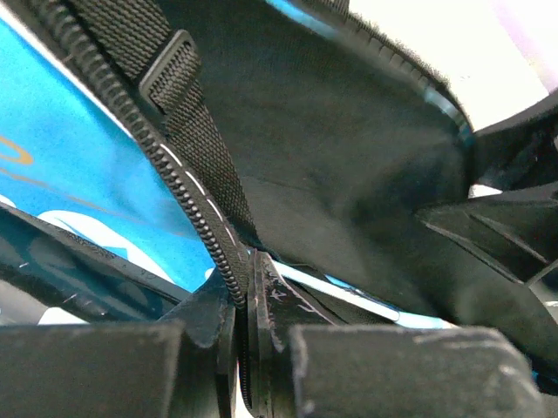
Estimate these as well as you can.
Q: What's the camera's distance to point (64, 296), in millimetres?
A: 252 mm
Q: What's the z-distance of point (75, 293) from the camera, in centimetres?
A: 25.5 cm
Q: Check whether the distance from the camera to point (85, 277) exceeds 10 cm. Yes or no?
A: Yes
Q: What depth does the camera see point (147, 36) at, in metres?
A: 0.085 m
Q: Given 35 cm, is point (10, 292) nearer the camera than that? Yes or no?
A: Yes
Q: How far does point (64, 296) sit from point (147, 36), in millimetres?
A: 229 mm
